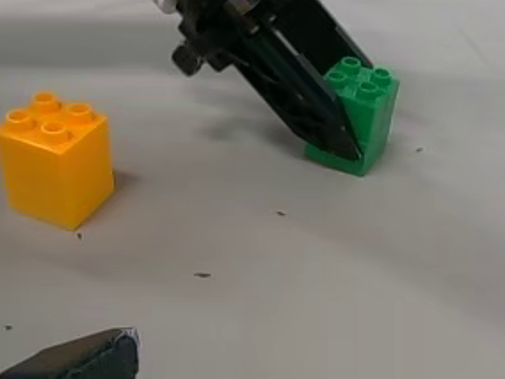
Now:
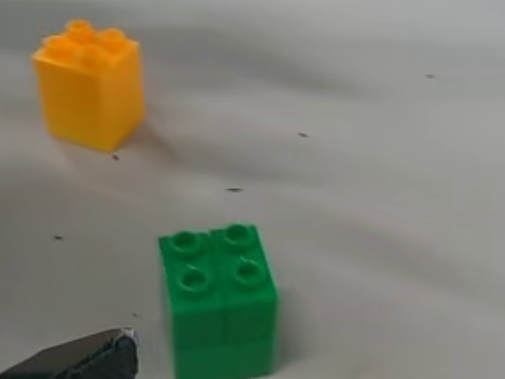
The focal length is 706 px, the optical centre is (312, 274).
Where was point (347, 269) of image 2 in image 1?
[314, 367]
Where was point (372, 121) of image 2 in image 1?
[352, 200]
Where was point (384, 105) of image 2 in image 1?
[367, 182]
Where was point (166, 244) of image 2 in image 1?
hidden
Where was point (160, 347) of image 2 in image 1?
out of view
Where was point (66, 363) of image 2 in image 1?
on the gripper
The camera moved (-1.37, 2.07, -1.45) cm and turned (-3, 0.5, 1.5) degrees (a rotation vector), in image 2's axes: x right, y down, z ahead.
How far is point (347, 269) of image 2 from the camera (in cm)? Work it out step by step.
Match in image 1: (314, 367)
Lens distortion: small
Without the rotation = (314, 367) rotated by (3, -0.5, -1.5) degrees = (310, 330)
Shift in y = 330 − 269 = 61 px
Pixels from centre = 330 − 274 = 56 px
Depth = (focal length × move down − pixels from centre × move ahead) ÷ shift = (706 × 2.07 − 56 × (-1.45)) ÷ 61 = (1461.42 − (-81.2)) ÷ 61 = 1542.62 ÷ 61 = 25.3 cm
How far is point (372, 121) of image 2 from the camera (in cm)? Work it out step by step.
Match in image 1: (352, 200)
Lens distortion: small
Without the rotation = (352, 200) rotated by (3, -0.5, -1.5) degrees = (344, 161)
Shift in y = 161 − 121 = 40 px
Pixels from centre = 161 − 274 = -113 px
Depth = (focal length × move down − pixels from centre × move ahead) ÷ shift = (706 × 2.07 − (-113) × (-1.45)) ÷ 40 = (1461.42 − 163.85) ÷ 40 = 1297.57 ÷ 40 = 32.4 cm
